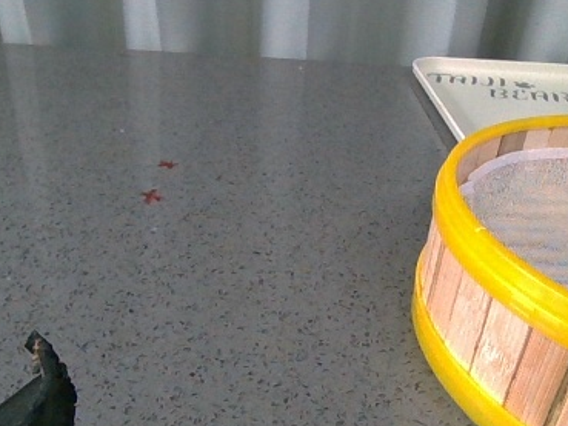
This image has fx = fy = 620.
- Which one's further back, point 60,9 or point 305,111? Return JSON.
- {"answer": "point 60,9"}
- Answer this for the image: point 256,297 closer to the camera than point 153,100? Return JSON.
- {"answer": true}
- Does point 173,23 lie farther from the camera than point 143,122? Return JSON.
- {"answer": true}
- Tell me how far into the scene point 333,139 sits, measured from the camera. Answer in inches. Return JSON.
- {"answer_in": 19.2}
